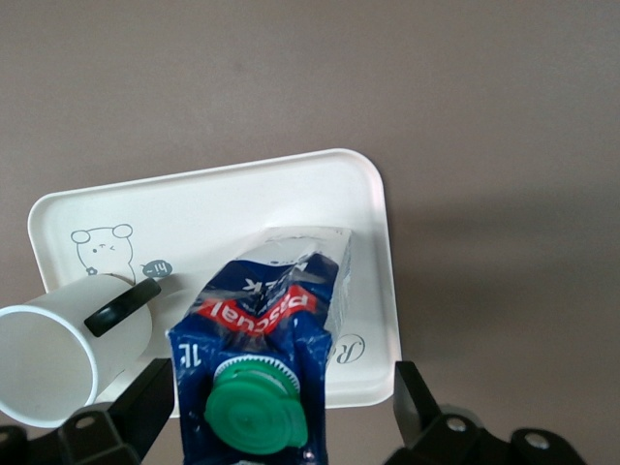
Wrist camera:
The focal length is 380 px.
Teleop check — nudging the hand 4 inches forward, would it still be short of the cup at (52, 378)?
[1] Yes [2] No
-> 1
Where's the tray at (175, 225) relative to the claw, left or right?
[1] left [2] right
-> 1
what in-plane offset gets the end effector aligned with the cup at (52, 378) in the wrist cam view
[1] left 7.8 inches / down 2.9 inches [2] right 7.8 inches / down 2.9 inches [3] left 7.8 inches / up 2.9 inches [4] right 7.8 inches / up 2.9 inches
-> 1
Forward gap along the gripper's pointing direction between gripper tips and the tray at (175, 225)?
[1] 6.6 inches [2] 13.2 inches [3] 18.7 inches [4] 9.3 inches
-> 1
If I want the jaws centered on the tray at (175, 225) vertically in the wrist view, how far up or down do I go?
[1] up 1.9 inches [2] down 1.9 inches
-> 1
